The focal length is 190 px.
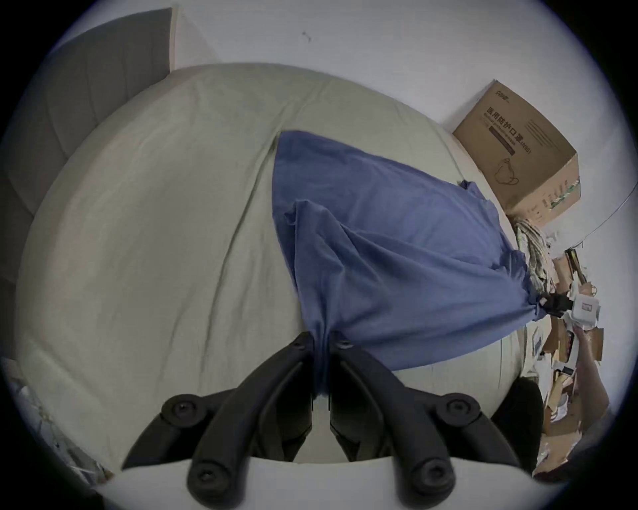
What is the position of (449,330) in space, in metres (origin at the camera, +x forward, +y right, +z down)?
(0.183, 0.160, 0.092)

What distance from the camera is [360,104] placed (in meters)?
0.43

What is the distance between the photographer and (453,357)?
0.17 m

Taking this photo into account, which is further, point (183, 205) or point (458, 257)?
point (458, 257)

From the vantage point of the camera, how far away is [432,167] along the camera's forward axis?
0.38 metres

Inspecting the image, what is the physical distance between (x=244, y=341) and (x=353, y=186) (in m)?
0.22

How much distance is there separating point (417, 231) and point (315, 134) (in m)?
0.23

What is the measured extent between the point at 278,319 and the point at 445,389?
220 mm

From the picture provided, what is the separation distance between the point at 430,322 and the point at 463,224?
231 mm

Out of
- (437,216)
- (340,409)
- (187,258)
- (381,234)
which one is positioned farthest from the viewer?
(437,216)

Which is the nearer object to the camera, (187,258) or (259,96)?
(187,258)

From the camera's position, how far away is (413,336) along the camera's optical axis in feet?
0.56

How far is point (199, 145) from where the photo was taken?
205 mm

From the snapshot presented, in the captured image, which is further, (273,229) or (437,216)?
(437,216)

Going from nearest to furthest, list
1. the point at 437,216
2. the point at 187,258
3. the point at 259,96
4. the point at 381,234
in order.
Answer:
the point at 187,258 < the point at 381,234 < the point at 437,216 < the point at 259,96

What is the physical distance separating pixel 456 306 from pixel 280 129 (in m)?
0.37

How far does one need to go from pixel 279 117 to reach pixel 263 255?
0.903ft

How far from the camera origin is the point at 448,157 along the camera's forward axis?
18.75 inches

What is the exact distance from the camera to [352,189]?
0.24m

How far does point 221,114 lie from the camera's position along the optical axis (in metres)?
0.25

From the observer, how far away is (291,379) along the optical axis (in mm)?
66

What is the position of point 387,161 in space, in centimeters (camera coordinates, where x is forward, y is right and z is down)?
(29.6, 12.2, -16.9)

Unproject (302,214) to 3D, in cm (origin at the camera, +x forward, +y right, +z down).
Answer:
(18.7, -1.6, -4.2)
